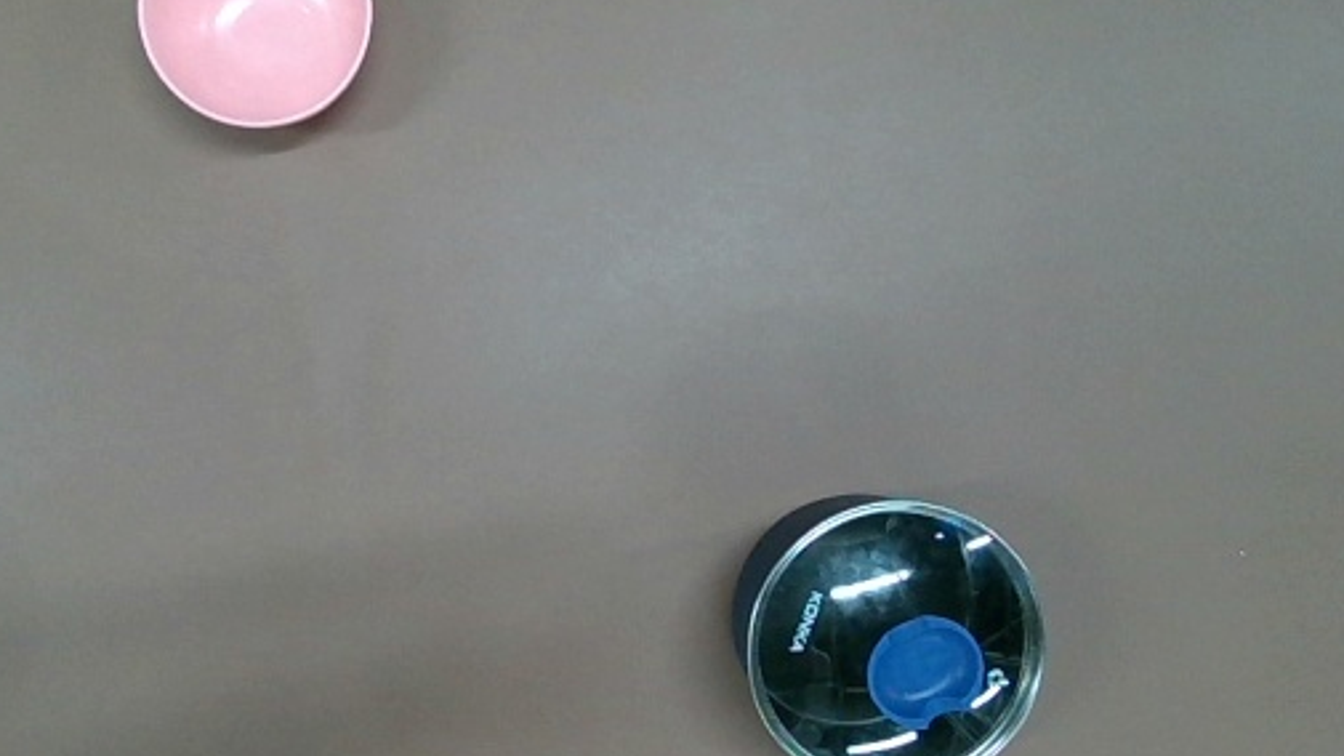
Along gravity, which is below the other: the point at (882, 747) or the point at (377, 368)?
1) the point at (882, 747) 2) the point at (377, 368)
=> 2)
